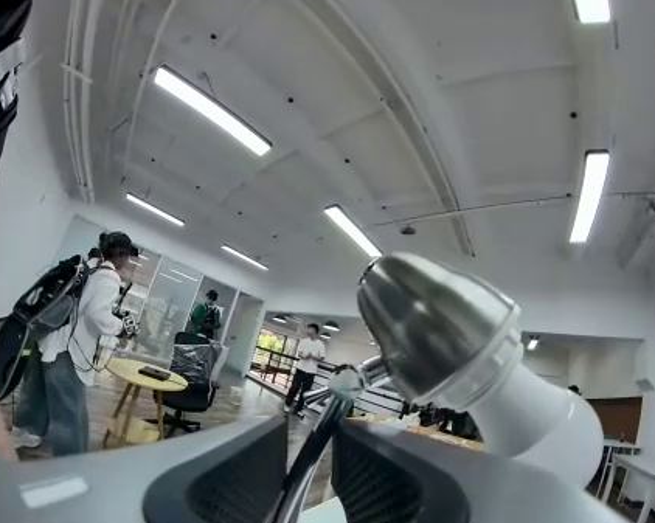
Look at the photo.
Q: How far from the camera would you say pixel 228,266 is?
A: ~5.98 meters.
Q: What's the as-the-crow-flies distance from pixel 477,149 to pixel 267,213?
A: ~3.89 meters.
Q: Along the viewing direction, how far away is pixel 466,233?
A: ~3.33 meters.
